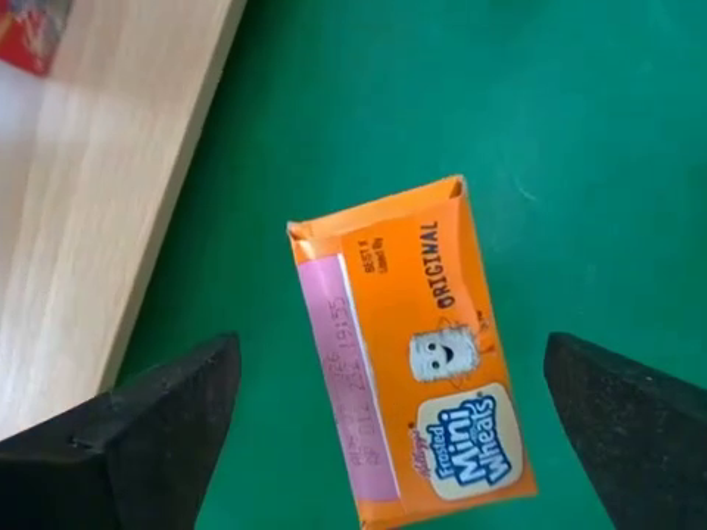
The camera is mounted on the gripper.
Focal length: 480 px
distance camera the orange cereal box at (413, 355)
In this image, the depth of the orange cereal box at (413, 355) is roughly 10.5 cm.
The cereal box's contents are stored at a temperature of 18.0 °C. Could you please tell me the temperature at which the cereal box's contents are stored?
The cereal box's contents are stored at 18.0 °C.
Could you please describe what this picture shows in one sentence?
A small orange box of Kellogg's Frosted Mini Wheats lies on a green surface between two dark gripper fingers, beside a light wooden edge.
Estimate how far from the lens the surface at (539, 74) is.
In this image, the depth of the surface at (539, 74) is roughly 21.4 cm.
What margin of depth does the surface at (389, 150) have over the surface at (436, 489)?
From the viewpoint, the surface at (389, 150) is farther than the surface at (436, 489) by approximately 11.4 cm.
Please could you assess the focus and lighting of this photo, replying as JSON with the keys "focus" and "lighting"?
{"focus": "slightly soft, with large print readable but small print hard to read", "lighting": "bright enough to see the scene clearly"}
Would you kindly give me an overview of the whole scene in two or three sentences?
The view looks down on a green surface where an orange Frosted Mini Wheats box with a pink strip along one side is lying. A light wood-grain board or panel runs along the left, with part of a red item visible in the top left corner. Two dark gripper fingers reach in from the lower left and right edges.
Please report the distance between the lens and the surface at (18, 262).
From where the picture was taken, the surface at (18, 262) is about 19.7 cm away.
